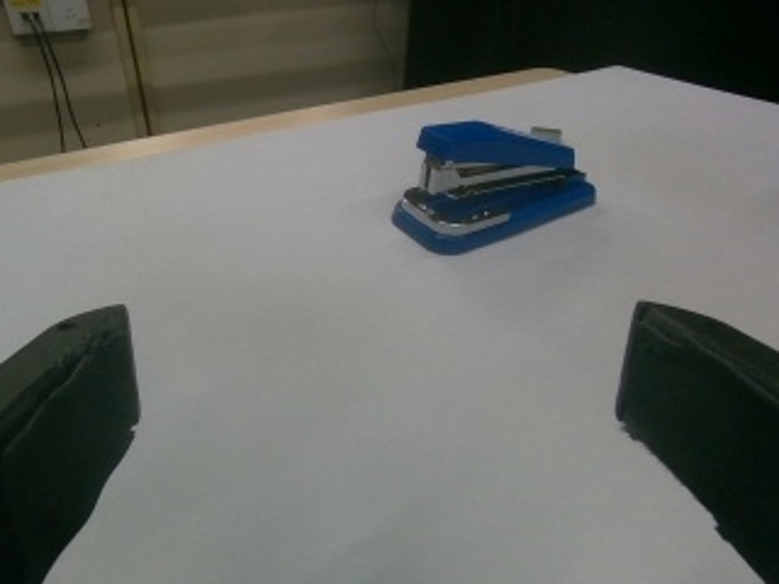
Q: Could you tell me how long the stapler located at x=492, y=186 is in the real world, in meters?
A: 0.114 m
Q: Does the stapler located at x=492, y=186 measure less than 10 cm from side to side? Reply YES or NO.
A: YES
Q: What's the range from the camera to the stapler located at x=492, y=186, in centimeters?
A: 30.7 cm
